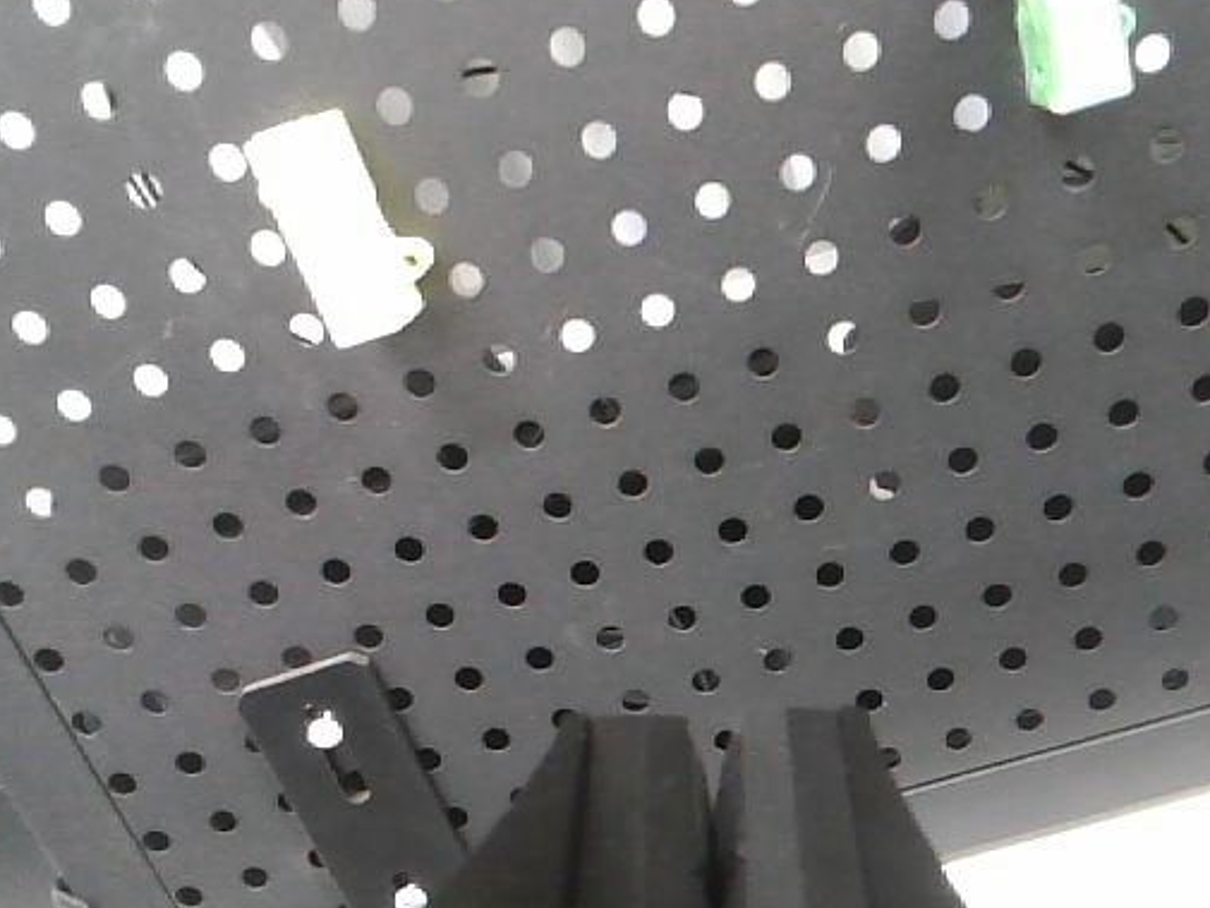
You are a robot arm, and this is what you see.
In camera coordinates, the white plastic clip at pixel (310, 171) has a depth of 19.3 cm.
